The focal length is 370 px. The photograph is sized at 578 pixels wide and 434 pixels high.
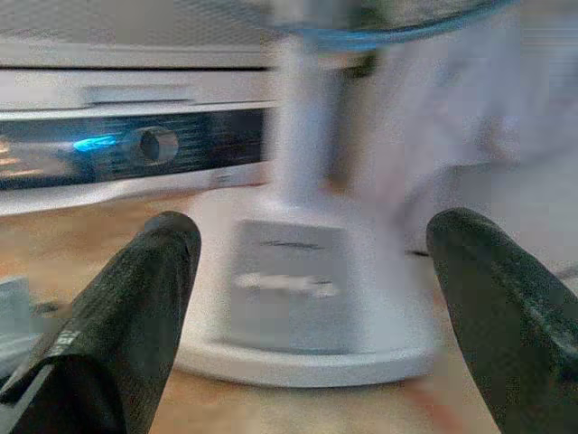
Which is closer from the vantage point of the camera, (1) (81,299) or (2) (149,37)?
(1) (81,299)

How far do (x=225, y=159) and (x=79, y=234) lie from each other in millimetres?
220

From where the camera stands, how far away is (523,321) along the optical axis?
0.064 m

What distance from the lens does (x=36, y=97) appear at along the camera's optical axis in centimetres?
41.9

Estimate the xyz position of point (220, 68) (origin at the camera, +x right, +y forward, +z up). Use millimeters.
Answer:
(-97, 498, 200)

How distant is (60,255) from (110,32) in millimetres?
257

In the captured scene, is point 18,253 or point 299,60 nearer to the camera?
point 299,60

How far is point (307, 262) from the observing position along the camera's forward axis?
30.3 cm

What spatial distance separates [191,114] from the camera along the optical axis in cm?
50.4

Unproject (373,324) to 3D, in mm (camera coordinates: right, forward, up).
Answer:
(59, 270, -79)

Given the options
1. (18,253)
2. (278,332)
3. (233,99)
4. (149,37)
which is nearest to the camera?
(278,332)

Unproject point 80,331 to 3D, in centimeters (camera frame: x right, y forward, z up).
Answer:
(-3.4, 5.8, -1.8)

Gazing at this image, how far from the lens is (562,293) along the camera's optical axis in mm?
65

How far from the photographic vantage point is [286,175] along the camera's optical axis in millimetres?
348

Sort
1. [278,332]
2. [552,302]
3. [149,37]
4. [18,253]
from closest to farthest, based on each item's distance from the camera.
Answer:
[552,302] → [278,332] → [18,253] → [149,37]

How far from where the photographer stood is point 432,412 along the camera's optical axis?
260 millimetres

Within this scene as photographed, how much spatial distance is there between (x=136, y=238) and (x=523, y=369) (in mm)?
82

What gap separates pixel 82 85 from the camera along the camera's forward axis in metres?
0.434

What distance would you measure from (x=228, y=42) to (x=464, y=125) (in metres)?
0.315

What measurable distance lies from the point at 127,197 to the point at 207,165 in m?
0.116

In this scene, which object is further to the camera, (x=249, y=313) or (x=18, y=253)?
(x=18, y=253)

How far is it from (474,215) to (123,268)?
0.085m

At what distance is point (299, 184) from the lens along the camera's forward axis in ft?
1.167
